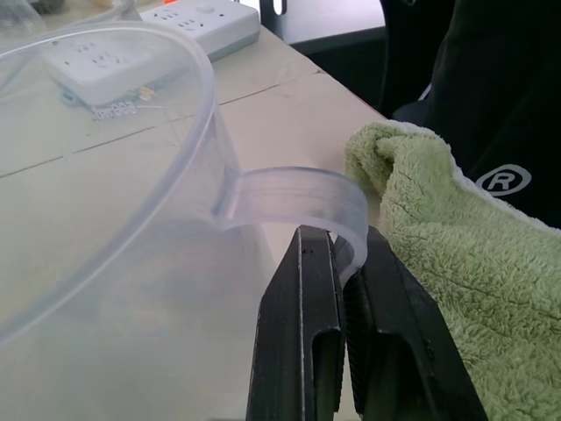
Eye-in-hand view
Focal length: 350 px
**Question:** Compare the depth of the spot at (266, 39) and the green towel seen at (429, 220). Which is farther?
[a] the spot at (266, 39) [b] the green towel seen at (429, 220)
**Answer:** a

**Question:** Is distance camera to the spot at (516, 296) smaller than 0.2 meters?
[a] No [b] Yes
**Answer:** b

**Question:** For the spot at (482, 227) and the spot at (540, 355), how much farther from the camera is the first?
[a] 0.039 meters [b] 0.145 meters [c] 0.075 meters
**Answer:** a

**Question:** What's the z-distance of the spot at (524, 231) from the camera?
[a] 0.196 meters [b] 0.138 meters
**Answer:** b

**Question:** Estimate the distance between the camera and the spot at (513, 329).
[a] 0.052 meters [b] 0.107 meters
**Answer:** b

